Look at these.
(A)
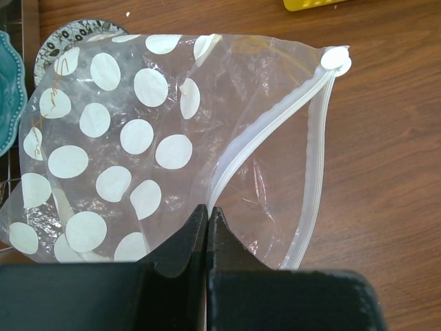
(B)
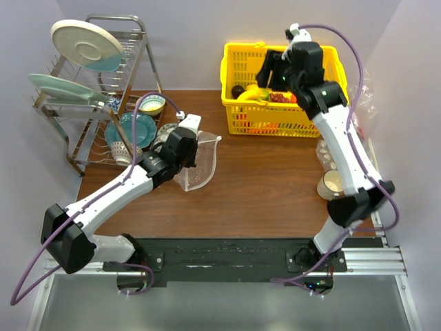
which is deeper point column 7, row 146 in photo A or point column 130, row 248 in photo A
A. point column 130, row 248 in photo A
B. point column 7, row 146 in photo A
B.
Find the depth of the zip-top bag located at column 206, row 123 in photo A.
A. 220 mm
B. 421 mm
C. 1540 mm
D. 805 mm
A.
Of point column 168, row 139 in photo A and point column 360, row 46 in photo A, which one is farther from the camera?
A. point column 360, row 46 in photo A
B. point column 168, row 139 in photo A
A.
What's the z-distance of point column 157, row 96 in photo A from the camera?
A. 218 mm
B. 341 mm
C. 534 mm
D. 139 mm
A.
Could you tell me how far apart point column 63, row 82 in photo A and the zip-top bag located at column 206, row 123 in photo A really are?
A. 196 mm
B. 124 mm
B.
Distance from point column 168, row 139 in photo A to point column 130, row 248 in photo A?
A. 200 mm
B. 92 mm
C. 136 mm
B.
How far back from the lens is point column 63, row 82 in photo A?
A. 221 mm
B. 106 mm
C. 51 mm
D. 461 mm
A.
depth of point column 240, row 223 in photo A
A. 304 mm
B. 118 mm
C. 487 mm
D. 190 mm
A.
